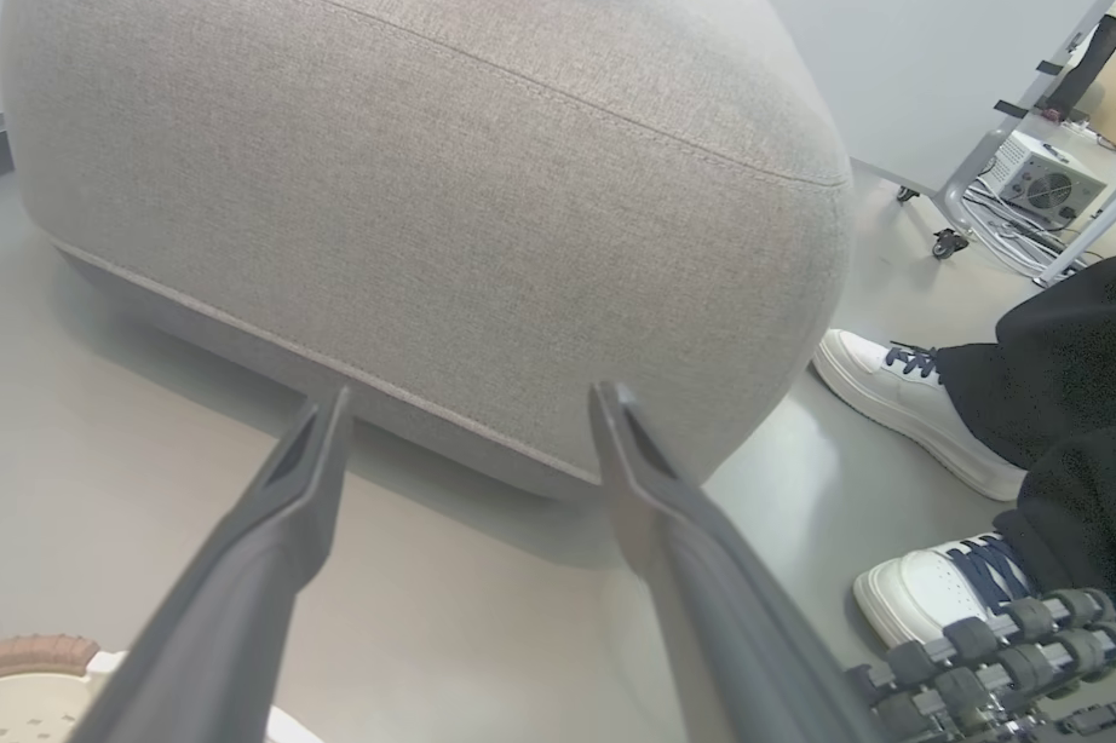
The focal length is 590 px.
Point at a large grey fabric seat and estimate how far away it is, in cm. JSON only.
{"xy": [441, 167], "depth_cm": 29.4}
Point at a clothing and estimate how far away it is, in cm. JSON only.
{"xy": [1108, 395], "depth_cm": 50.7}
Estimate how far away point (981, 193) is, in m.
1.641
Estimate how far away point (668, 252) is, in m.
0.283
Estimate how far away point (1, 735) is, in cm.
20.5
